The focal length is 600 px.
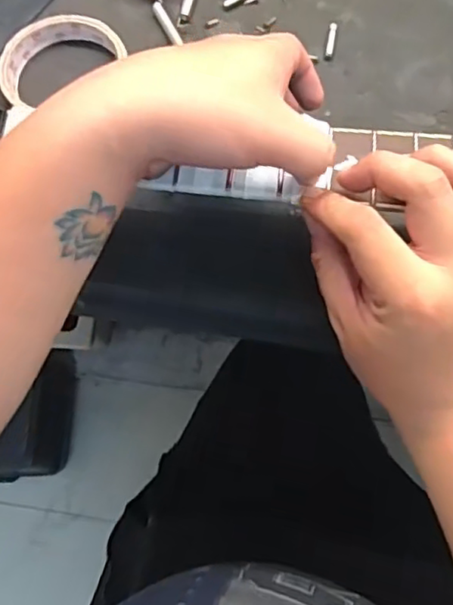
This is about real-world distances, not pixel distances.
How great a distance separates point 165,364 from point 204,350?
7.6 cm

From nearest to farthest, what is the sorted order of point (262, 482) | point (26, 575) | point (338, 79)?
1. point (338, 79)
2. point (262, 482)
3. point (26, 575)

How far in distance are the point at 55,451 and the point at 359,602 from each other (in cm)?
73.5

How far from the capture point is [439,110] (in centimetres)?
41.1

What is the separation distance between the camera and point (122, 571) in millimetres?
561

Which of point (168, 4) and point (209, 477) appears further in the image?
point (209, 477)

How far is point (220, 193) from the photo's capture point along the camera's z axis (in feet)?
1.10

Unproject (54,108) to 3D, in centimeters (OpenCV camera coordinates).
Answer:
(-7.5, -8.6, 26.6)

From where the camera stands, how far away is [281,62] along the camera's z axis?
0.991ft

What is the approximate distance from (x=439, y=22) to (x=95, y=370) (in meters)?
0.86

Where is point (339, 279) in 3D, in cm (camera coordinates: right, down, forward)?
(6.1, -1.3, 31.8)

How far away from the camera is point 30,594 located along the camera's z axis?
1.05 m

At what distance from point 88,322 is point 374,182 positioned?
690mm

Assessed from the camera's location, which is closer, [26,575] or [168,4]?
[168,4]

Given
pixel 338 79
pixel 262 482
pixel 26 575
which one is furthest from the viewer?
pixel 26 575

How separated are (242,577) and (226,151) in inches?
11.07

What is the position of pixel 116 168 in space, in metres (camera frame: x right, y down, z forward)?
(-0.048, -0.061, 0.271)

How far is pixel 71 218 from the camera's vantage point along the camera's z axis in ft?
0.90

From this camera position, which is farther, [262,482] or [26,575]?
[26,575]

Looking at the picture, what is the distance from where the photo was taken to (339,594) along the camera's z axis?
0.41 meters

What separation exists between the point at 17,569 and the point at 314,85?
38.08 inches

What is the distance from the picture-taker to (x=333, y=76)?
1.387ft

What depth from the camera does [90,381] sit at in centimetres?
112.2
